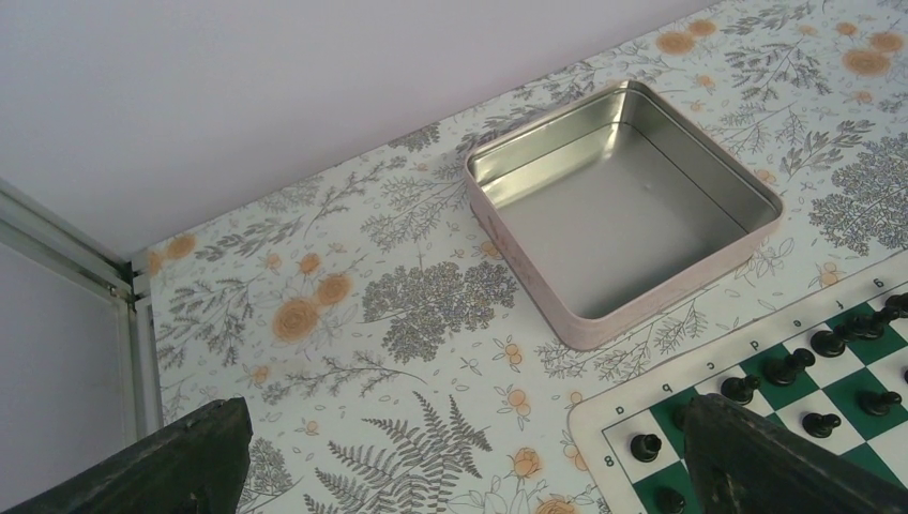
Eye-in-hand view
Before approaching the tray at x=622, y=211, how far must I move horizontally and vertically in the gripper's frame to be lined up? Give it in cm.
right by 14.2 centimetres and down by 6.6 centimetres
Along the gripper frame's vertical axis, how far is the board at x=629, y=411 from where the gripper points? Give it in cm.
down by 16.4 centimetres
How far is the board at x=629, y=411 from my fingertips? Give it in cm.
26.9 centimetres
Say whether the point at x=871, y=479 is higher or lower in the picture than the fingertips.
lower
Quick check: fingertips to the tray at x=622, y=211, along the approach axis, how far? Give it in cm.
31.9 centimetres
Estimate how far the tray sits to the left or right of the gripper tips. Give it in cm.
right by 14.2 centimetres
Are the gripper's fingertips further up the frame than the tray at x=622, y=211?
no
